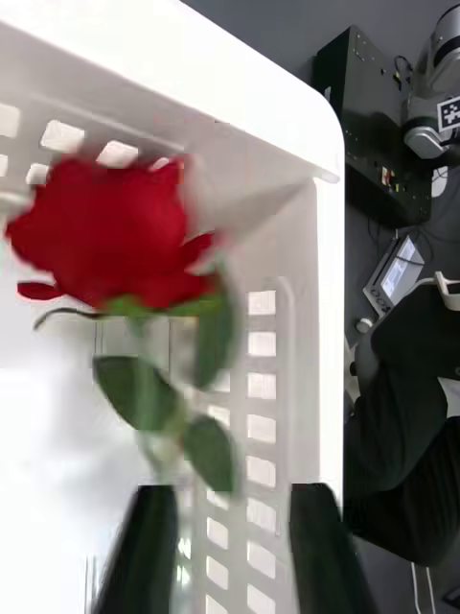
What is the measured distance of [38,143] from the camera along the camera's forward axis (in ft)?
0.53

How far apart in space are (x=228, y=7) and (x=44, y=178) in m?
1.54

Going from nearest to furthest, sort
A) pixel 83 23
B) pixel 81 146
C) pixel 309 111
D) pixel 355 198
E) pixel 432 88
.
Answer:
pixel 81 146
pixel 83 23
pixel 309 111
pixel 432 88
pixel 355 198

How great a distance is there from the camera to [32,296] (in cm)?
20.9

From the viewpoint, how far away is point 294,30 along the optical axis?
1556mm

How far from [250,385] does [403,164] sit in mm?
1743

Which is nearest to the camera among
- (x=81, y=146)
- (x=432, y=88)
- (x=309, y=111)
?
(x=81, y=146)

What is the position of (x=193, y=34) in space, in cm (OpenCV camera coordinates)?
(-2.6, -21.9, 29.7)

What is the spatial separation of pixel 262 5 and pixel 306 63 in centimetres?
27.7

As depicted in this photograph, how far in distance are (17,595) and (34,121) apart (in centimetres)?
23.1

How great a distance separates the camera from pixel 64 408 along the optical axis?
0.21 meters

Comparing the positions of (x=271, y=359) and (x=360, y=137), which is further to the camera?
(x=360, y=137)

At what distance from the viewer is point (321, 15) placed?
168.2 cm

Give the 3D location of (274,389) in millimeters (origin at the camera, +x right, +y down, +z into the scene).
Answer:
(28, 46, 215)

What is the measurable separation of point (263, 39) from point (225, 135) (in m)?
1.59

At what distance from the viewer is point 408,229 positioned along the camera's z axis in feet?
6.16

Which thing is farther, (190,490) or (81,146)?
(190,490)

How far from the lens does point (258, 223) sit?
0.23 meters

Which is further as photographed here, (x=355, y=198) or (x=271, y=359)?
(x=355, y=198)

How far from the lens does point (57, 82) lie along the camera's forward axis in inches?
5.16

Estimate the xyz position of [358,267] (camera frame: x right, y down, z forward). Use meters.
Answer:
(0.605, -0.186, 1.703)

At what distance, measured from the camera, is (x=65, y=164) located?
176 millimetres

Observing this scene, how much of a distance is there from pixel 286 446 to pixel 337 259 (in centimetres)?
10.8
